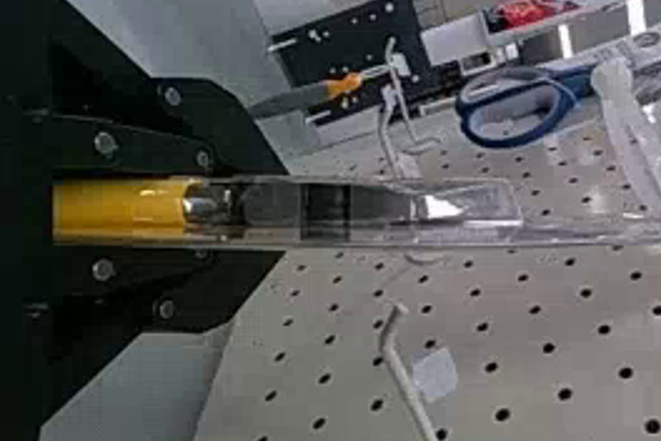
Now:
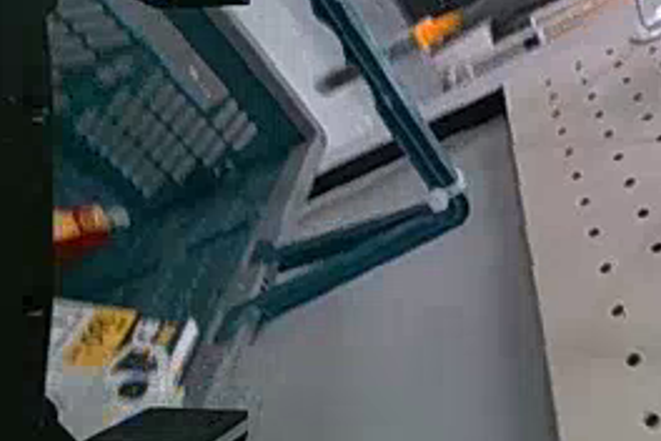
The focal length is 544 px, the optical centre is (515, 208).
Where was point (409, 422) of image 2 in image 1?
out of view
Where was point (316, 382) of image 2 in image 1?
out of view
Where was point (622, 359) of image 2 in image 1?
out of view
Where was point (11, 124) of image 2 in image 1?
on the gripper
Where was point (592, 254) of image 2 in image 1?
[278, 341]
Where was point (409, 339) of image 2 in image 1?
[100, 418]
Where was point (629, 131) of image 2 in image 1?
hidden
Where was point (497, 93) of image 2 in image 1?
hidden
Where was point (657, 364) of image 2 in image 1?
out of view
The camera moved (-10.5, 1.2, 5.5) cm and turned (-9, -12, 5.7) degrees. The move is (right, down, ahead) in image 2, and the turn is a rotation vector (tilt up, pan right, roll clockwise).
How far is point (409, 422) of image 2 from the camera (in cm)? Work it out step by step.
Match in image 1: out of view, so can't triangulate
Depth: about 30.3 cm
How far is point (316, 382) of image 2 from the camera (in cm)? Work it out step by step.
Match in image 1: out of view, so can't triangulate
Depth: about 36.2 cm
